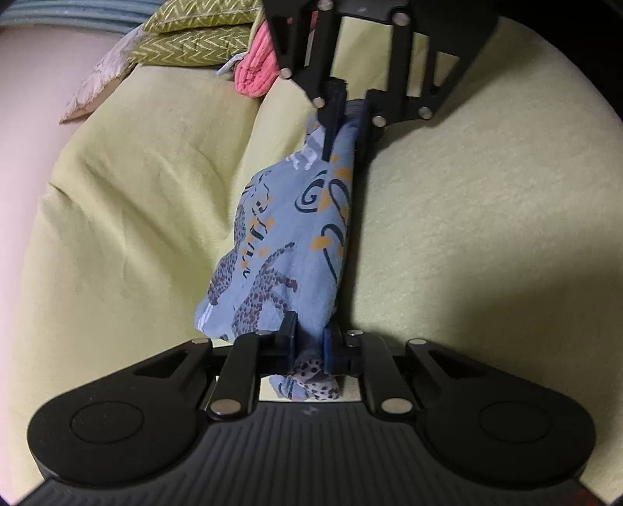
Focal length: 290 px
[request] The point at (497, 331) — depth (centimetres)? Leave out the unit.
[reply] 8.8
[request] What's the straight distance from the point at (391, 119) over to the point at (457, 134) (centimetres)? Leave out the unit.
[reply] 4.2
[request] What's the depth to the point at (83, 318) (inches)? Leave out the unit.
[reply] 15.6
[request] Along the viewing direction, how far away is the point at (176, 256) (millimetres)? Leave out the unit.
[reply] 542
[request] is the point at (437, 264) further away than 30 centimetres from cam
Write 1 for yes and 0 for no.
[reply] 0
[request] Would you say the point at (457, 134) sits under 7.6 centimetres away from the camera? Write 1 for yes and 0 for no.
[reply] 0
